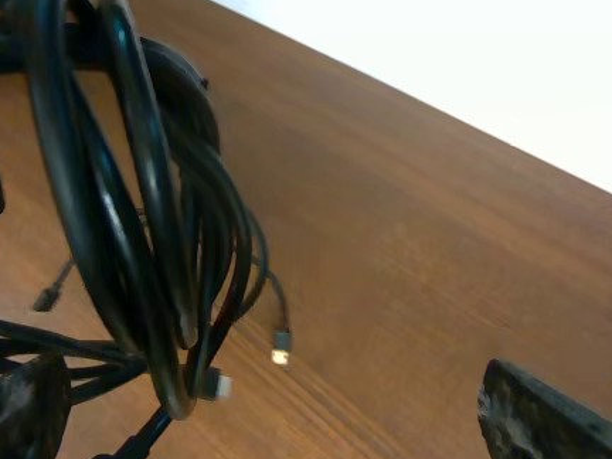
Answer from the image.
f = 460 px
Query: Tell me how far into the scene pixel (29,255) sits, measured from the camera.
Result: Around 0.481 metres.
Query: How far would I have to move to get from pixel (29,255) to pixel (537,303) in a straight line?
Result: Approximately 0.539 metres.
Query: How far is pixel (537,303) from me, looking through this camera?
Result: I'd say 0.485 metres.
Query: What's the distance to pixel (513,427) from the camera position?
Result: Close to 0.086 metres.
Query: Measure the straight-line distance from pixel (513,427) to pixel (98,251).
Result: Roughly 0.084 metres.
Query: Tell me the distance from the camera to pixel (98,251).
Result: 0.087 metres, roughly.
Query: I want to know how far pixel (407,364) is from pixel (378,370).
Result: About 0.028 metres, straight-line.
Query: Where along the depth axis is pixel (598,77), counting from the camera?
Result: 0.481 metres or so.
